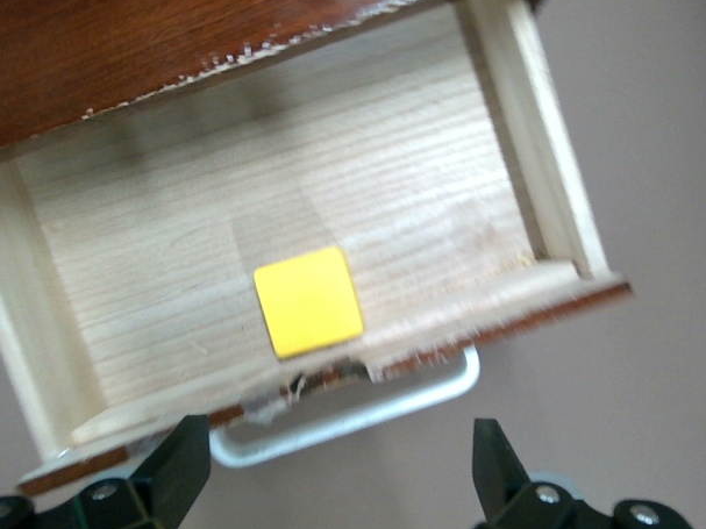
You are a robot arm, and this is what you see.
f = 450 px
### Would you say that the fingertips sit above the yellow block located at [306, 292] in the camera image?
nope

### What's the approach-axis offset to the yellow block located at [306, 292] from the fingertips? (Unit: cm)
8.2 cm

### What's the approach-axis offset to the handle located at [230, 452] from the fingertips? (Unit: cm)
9.2 cm

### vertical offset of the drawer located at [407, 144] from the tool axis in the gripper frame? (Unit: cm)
12.2 cm up

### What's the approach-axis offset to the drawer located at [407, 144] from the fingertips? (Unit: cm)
13.8 cm

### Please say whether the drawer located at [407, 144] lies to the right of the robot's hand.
yep

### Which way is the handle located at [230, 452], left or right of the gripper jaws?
left

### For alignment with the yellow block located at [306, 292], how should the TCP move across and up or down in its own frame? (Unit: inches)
1.0 in left, 1.4 in up

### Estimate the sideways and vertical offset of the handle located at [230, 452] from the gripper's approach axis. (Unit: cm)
7.2 cm left, 6.0 cm down

